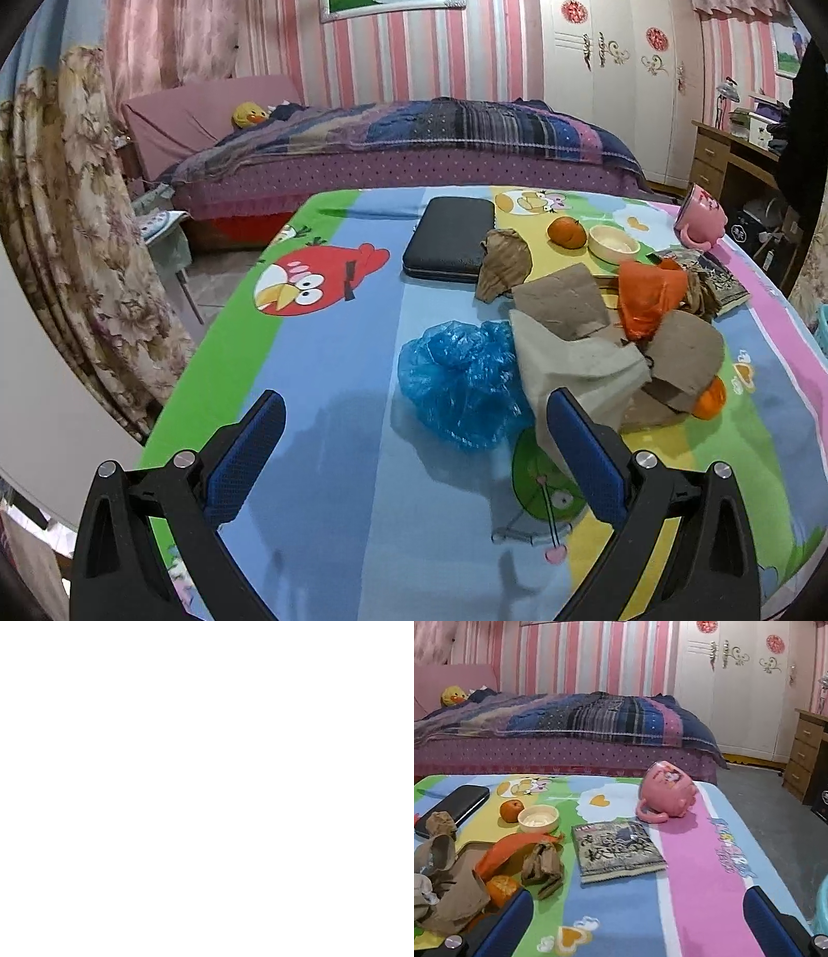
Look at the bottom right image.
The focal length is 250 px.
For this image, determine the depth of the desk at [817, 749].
~1508 mm

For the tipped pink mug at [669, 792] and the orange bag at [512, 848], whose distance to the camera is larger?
the tipped pink mug

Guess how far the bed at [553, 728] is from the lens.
~1135 mm

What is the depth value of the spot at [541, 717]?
~1186 mm

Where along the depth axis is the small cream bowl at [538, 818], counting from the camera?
~364 mm

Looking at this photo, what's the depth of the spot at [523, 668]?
~2834 mm

